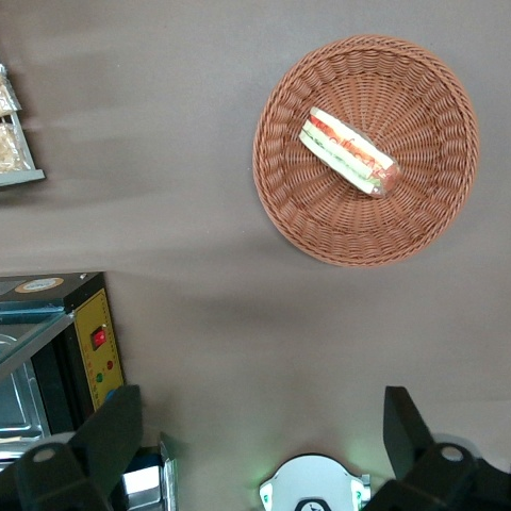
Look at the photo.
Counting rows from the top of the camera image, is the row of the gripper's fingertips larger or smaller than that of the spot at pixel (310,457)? The row number is smaller for the gripper's fingertips.
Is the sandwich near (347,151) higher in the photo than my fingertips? Yes.
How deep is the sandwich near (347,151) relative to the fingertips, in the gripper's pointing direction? About 36 centimetres, forward only.
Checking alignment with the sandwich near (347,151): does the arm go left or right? Should be right.
